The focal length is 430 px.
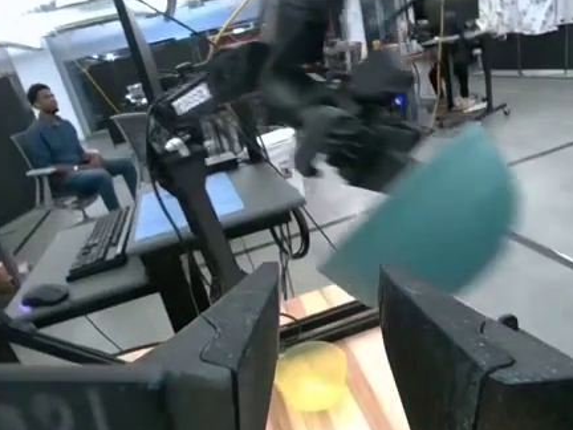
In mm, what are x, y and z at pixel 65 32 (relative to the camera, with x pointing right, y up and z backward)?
(-2475, 2045, -4769)

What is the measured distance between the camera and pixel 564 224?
8.326ft

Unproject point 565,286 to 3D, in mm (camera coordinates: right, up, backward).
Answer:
(1349, -343, -2059)

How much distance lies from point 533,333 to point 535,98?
4230 mm

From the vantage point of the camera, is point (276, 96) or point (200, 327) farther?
point (276, 96)

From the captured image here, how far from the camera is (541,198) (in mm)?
2901

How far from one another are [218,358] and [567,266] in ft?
8.492

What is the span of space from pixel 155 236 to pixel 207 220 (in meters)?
0.447

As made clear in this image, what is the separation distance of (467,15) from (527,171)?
2515mm

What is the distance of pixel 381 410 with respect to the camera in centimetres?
64.5

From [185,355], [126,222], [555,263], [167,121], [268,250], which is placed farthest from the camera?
[268,250]

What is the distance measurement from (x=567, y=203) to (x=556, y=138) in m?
1.372

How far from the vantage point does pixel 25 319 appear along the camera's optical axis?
1038mm

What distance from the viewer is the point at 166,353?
0.064m

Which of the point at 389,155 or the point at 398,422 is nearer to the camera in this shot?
the point at 389,155

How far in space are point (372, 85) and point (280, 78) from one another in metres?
0.092

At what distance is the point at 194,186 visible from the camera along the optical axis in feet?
2.224

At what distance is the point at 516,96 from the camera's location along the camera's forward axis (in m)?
5.288

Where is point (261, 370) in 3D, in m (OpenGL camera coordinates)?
(-0.005, -0.031, -0.085)

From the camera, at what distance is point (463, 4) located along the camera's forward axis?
4.850 metres

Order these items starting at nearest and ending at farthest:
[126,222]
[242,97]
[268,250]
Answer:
[242,97]
[126,222]
[268,250]

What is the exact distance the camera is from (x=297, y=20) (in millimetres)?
386
